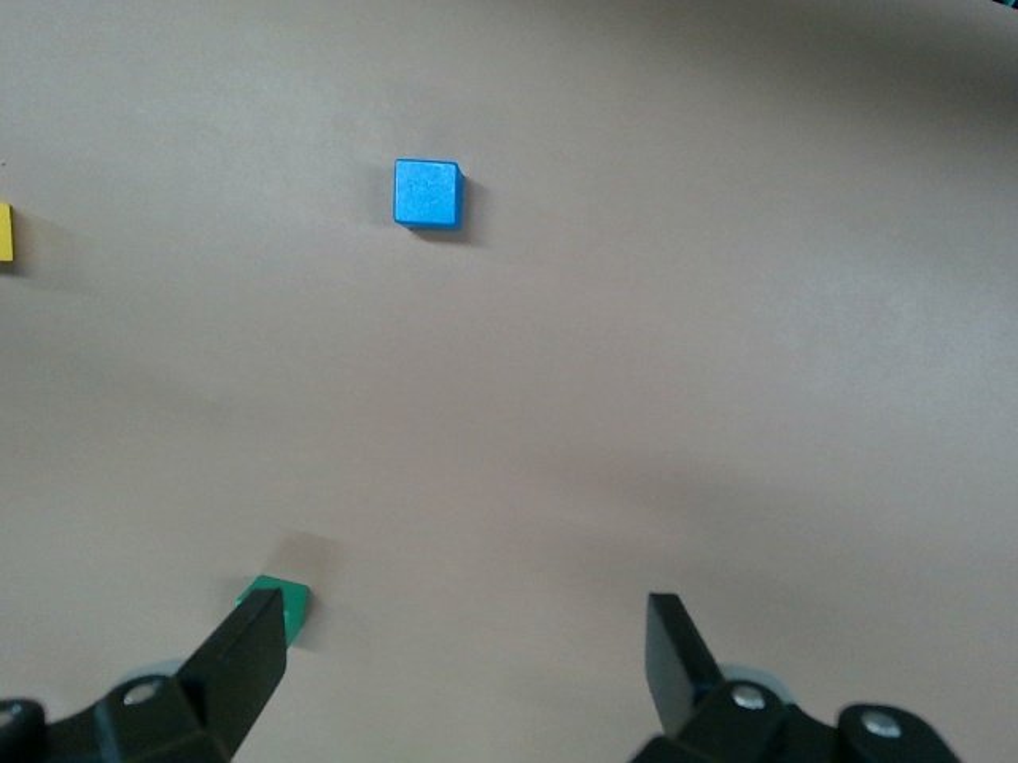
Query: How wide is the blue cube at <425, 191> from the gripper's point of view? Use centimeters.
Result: The blue cube at <425, 191>: about 5.5 cm.
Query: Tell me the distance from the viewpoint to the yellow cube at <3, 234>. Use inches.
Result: The camera is 20.9 in from the yellow cube at <3, 234>.
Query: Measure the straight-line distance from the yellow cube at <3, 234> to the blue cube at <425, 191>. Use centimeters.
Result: The distance is about 38.0 cm.
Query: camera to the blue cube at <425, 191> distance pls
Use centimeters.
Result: 47.9 cm, roughly.
